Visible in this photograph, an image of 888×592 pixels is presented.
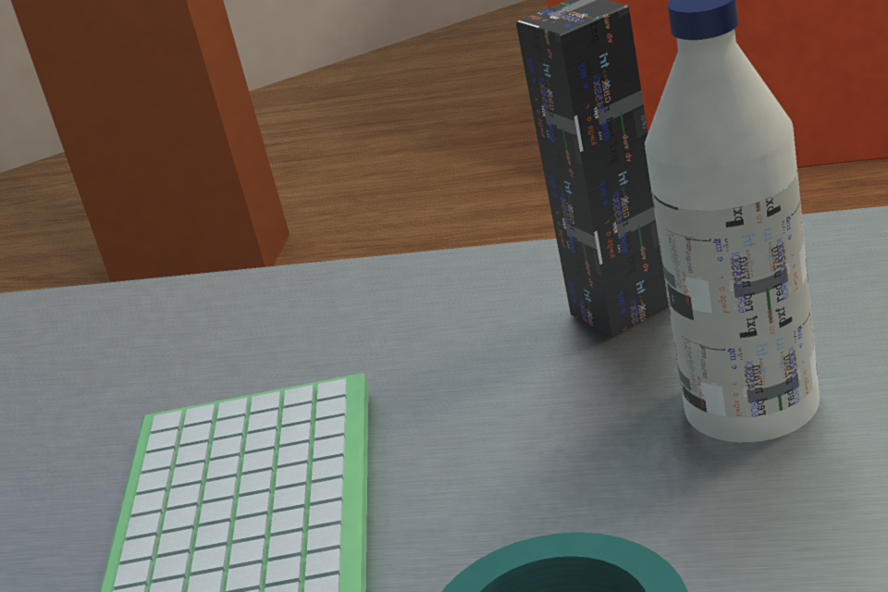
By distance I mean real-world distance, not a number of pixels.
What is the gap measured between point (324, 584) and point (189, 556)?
0.081m

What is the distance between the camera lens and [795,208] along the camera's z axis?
0.707 metres

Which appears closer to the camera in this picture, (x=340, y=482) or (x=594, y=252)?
(x=340, y=482)

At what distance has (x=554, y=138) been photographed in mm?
822

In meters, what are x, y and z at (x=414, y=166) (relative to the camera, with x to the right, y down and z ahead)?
(-0.057, -0.253, 2.945)

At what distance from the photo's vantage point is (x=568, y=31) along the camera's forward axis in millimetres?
776

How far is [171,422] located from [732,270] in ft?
1.082

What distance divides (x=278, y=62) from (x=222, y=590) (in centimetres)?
288.8

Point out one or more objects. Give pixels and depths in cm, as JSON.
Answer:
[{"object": "bottle", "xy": [731, 236], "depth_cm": 69.5}]

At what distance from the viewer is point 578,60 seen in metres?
0.785

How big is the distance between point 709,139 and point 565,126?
14.1cm

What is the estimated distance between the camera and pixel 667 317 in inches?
34.21

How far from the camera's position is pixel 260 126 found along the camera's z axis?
3297mm

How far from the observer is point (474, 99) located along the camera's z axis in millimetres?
3182

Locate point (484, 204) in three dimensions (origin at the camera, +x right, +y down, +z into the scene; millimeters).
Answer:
(73, -164, 2733)

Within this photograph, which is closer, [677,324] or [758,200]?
[758,200]

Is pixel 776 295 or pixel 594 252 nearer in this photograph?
pixel 776 295

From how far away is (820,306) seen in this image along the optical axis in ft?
2.776
